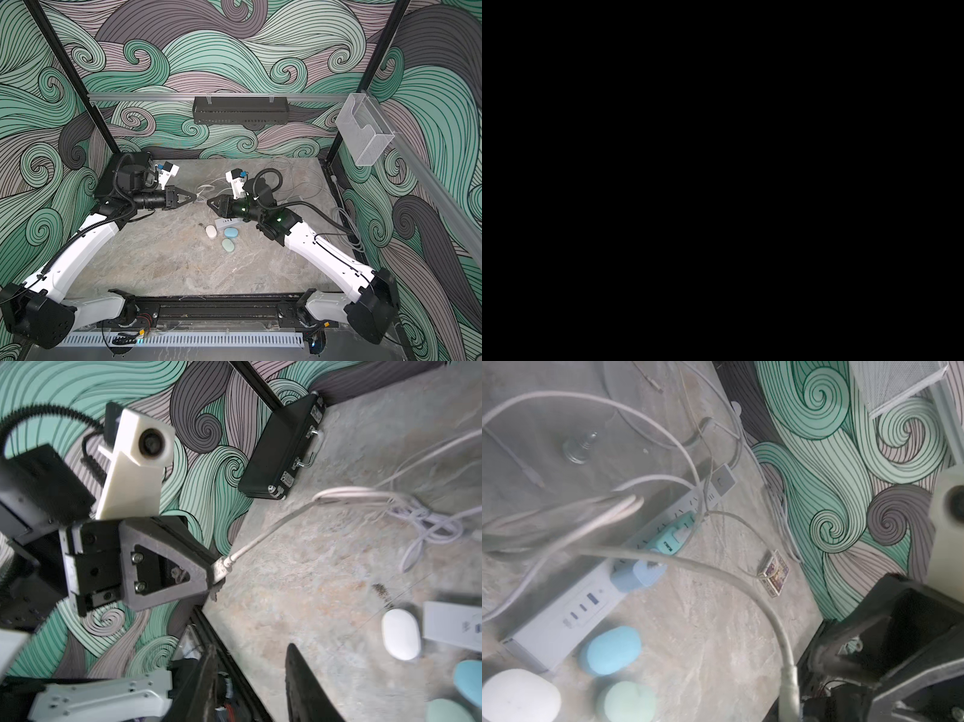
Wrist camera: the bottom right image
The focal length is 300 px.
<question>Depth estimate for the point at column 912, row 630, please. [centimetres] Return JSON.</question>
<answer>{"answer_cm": 16.8}</answer>
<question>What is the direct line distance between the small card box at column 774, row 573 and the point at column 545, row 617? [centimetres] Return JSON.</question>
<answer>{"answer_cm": 40.6}</answer>
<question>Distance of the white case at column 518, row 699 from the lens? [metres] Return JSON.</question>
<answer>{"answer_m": 0.284}</answer>
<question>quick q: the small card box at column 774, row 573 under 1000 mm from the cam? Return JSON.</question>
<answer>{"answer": true}</answer>
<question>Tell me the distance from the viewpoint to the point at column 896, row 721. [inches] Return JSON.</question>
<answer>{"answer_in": 4.8}</answer>
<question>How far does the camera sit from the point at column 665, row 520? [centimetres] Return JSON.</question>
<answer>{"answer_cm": 45.2}</answer>
